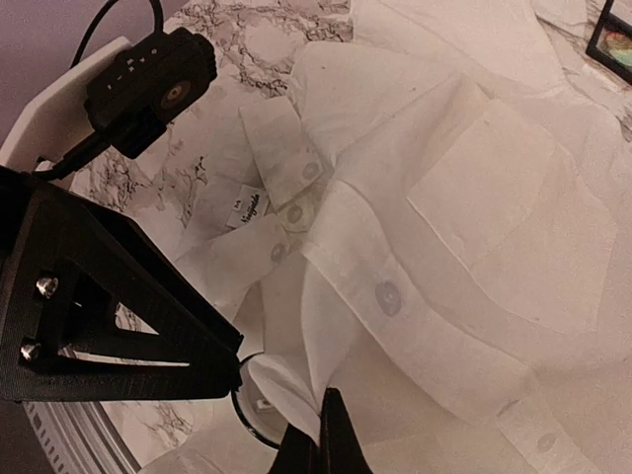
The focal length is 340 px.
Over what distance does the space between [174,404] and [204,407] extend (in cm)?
2.8

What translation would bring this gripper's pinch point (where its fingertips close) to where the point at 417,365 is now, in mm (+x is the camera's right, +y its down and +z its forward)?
(64, 27, 93)

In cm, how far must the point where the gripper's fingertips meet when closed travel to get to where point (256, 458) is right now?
13.9

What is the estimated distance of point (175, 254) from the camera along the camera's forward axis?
0.842 ft

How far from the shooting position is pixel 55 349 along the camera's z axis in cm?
8.4

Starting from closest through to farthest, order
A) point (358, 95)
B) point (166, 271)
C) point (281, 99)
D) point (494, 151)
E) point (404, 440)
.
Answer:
point (166, 271) < point (404, 440) < point (494, 151) < point (358, 95) < point (281, 99)

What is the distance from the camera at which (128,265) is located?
8.6cm

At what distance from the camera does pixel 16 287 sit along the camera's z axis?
0.228ft

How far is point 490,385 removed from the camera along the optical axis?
0.575 ft

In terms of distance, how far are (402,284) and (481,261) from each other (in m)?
0.055

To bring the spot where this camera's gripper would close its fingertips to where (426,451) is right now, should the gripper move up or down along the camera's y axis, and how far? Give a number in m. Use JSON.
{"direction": "down", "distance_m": 0.082}

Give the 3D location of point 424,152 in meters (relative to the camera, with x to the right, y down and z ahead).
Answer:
(0.082, -0.058, 0.227)

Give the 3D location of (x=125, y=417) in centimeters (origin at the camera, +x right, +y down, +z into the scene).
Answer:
(-15.3, 15.3, 22.9)

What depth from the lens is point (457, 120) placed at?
0.229m

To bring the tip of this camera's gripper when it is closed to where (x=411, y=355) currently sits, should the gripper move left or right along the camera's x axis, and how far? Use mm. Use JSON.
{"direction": "right", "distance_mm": 61}

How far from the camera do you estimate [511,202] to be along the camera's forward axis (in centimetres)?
20.5

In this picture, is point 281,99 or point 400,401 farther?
point 281,99

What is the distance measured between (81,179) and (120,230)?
269mm

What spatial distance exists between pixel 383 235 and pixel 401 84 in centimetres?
12.3

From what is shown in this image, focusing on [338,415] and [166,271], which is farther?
[166,271]

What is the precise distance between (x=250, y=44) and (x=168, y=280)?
274 millimetres

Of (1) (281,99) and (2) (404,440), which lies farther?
(1) (281,99)

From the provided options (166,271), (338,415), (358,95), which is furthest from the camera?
(358,95)

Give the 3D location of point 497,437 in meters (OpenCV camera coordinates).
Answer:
(0.119, 0.128, 0.165)

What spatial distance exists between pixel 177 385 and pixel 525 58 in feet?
1.066

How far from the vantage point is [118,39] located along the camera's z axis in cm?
10.1

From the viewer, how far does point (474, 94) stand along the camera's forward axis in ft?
0.751
